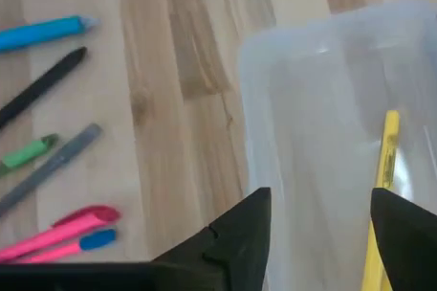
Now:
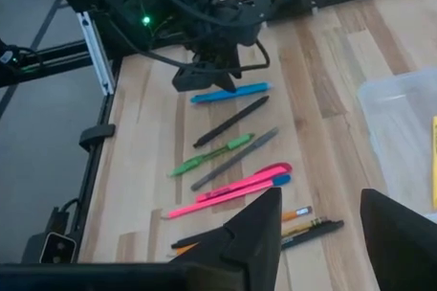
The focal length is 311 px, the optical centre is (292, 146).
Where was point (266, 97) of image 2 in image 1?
[81, 50]
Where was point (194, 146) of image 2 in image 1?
out of view
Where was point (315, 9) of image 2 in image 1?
out of view
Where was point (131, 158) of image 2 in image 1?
out of view
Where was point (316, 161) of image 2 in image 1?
[166, 197]
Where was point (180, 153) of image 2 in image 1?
out of view
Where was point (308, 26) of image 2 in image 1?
out of view
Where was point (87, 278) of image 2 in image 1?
on the gripper
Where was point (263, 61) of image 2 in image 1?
out of view
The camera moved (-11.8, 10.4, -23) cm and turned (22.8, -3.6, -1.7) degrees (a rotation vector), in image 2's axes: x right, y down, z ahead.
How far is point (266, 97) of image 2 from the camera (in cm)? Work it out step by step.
In image 1: (81, 50)
Lens distortion: small
With the camera's turn undone = (81, 50) rotated by (-22.8, 3.6, 1.7) degrees = (117, 173)
Parallax in x = 117 − 266 = -149 px
Pixels from centre = 117 − 292 = -175 px
Depth = (focal length × move right − pixels from centre × move ahead) ÷ parallax = (311 × (-11.8) − (-175) × (-23)) ÷ (-149) = (-3669.8 − 4025) ÷ (-149) = -7694.8 ÷ (-149) = 51.6 cm
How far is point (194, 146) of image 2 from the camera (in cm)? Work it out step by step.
In image 1: out of view, so can't triangulate
Depth by eye ≈ 48.1 cm
